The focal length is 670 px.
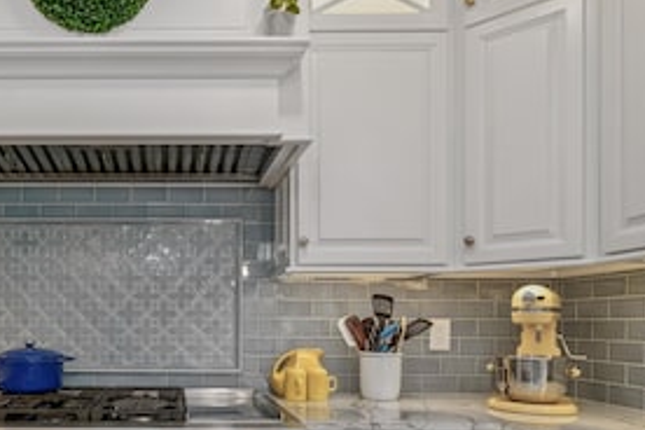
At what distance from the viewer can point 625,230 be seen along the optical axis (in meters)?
2.11

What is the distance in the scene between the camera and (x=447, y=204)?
8.25 ft

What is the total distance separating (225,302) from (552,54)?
136cm

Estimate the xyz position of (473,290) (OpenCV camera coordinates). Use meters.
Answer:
(0.58, 0.32, 2.85)

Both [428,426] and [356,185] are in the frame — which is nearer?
[428,426]

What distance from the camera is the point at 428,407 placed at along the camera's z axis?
2.33 meters

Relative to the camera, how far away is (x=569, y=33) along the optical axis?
237 cm

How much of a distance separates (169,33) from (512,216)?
4.11 ft

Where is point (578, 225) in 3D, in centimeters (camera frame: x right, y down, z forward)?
(74, 5, 226)

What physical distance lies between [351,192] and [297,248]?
0.27 m

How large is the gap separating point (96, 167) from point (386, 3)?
1.17 m

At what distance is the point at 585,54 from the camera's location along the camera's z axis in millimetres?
2329

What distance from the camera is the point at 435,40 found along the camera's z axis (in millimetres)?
2572

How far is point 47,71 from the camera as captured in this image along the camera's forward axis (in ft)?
6.59

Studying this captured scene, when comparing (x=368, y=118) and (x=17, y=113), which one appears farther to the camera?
(x=368, y=118)

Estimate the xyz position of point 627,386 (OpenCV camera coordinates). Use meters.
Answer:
(1.01, 0.61, 2.49)

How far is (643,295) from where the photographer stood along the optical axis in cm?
247

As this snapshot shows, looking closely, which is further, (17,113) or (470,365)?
(470,365)

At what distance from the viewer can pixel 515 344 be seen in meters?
2.82

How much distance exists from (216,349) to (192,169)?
0.71m

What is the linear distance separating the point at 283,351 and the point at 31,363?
38.9 inches
